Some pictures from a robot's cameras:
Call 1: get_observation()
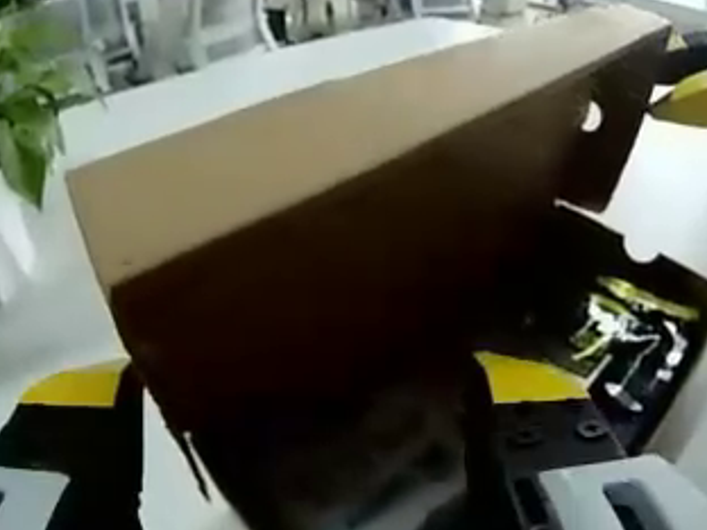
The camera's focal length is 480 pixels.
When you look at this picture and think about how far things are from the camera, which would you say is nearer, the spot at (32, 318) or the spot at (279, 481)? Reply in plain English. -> Pretty sure it's the spot at (279, 481).
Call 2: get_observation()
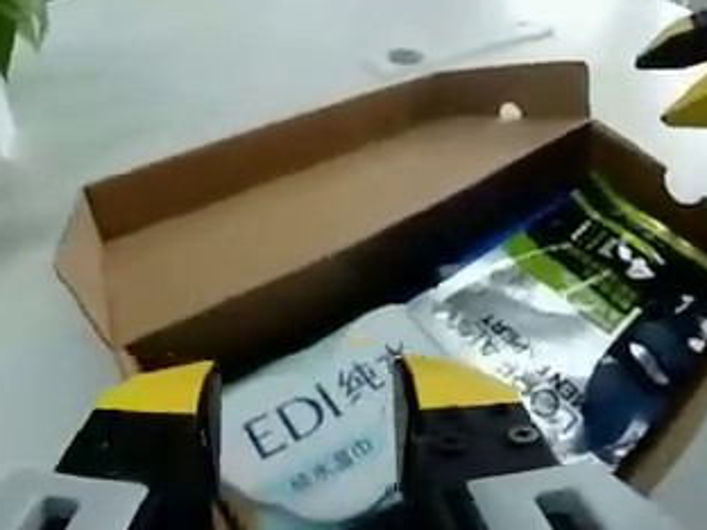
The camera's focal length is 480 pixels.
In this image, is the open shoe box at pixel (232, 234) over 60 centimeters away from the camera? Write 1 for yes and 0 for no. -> 0
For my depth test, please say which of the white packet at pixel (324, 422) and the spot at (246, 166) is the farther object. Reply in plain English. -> The spot at (246, 166), I'd say.
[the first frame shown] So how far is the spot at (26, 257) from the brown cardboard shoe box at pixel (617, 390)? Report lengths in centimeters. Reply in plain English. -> Around 52.5 centimeters.
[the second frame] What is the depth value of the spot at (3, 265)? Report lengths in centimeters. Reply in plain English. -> Roughly 29.0 centimeters.
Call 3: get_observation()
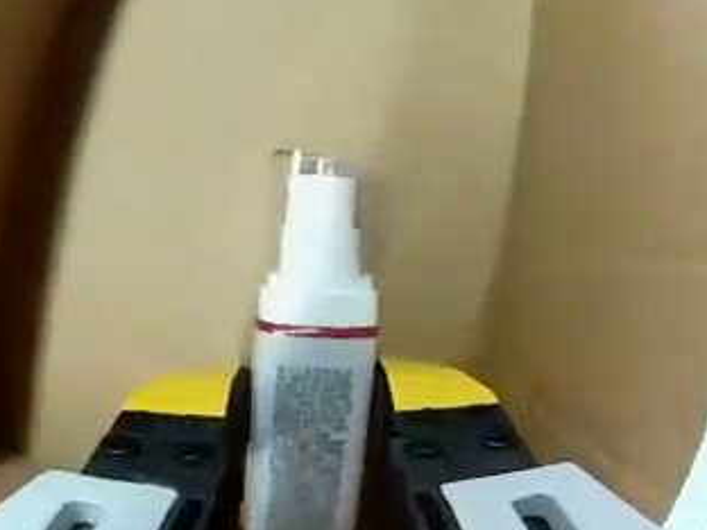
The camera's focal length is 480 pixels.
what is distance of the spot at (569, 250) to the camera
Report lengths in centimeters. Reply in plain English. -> The depth is 10.1 centimeters.
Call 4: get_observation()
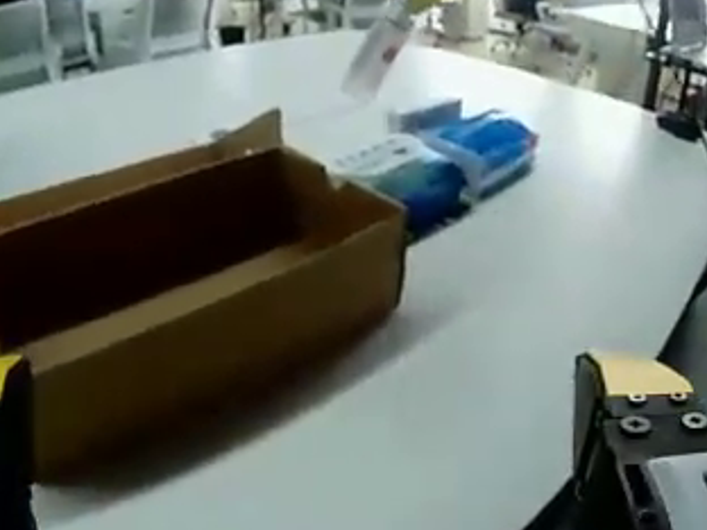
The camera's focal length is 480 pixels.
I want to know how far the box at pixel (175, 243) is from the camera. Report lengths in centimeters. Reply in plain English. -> I'd say 38.0 centimeters.
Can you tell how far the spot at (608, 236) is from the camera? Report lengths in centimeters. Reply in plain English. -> Depth: 45.5 centimeters.
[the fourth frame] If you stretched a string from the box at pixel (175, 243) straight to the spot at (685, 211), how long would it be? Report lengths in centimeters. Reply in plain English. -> approx 56.5 centimeters
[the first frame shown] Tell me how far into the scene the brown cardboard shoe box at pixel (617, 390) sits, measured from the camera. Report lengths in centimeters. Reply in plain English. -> About 23.4 centimeters from the camera.
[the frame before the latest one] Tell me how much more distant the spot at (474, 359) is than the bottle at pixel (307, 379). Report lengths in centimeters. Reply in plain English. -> I'd say 3.3 centimeters.
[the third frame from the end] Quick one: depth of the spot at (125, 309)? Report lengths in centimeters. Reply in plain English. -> Depth: 19.3 centimeters.
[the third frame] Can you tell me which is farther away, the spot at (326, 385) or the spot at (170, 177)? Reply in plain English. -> The spot at (170, 177) is further away.
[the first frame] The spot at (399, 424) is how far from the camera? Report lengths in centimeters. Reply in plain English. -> Around 24.1 centimeters.
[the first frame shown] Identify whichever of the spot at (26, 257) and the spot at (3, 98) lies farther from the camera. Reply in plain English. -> The spot at (26, 257).
